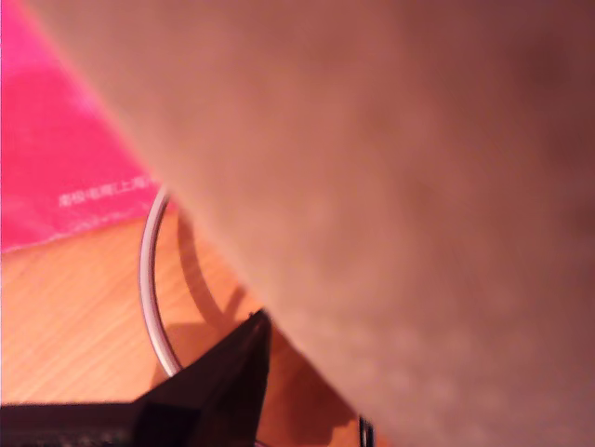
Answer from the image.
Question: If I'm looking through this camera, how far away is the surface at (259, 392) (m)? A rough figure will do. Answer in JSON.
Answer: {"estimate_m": 0.12}

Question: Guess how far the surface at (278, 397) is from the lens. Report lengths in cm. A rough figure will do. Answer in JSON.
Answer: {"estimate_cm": 13}

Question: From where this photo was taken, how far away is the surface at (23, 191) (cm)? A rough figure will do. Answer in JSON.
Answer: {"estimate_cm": 15}

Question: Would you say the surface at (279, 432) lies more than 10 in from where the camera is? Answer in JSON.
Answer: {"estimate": false}

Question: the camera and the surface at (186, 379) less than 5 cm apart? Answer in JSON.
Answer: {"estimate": false}

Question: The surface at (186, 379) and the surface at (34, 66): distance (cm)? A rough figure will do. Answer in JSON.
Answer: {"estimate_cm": 15}

